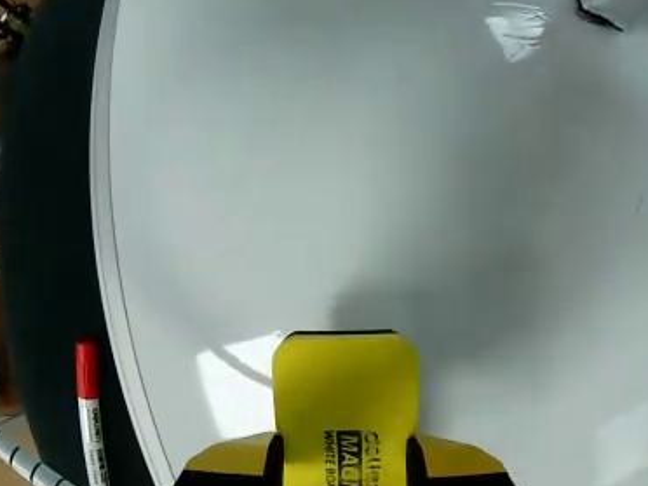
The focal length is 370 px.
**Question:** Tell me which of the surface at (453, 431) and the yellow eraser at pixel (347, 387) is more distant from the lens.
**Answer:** the surface at (453, 431)

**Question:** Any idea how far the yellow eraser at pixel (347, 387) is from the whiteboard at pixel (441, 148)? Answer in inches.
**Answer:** 5.5in

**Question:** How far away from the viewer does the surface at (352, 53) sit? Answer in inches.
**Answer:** 7.9in

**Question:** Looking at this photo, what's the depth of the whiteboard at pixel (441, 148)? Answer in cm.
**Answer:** 18.9cm

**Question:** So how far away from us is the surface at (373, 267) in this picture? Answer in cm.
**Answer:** 18.5cm

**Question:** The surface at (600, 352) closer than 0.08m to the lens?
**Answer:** no

